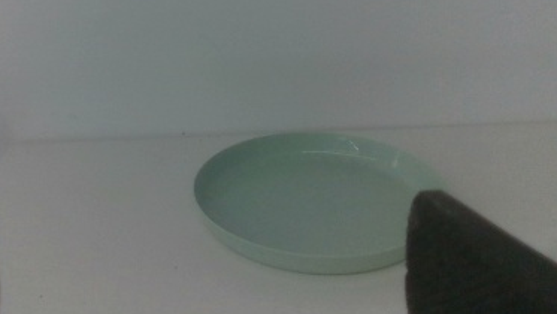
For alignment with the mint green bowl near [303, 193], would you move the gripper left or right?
right

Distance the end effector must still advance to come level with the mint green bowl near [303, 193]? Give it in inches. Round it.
about 14 in

